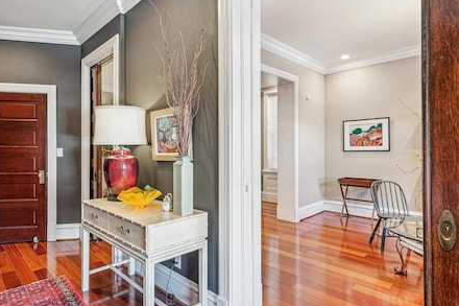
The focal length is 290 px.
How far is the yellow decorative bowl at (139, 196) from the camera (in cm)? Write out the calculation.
Endpoints: (117, 198), (161, 195)
Real size ~ 33.5 cm
Apparent size = sqrt((161 - 117)**2 + (198 - 195)**2) = 44 px
Distance = focal length * real size / apparent size = 290 * 33.5 / 44 = 220.8 cm
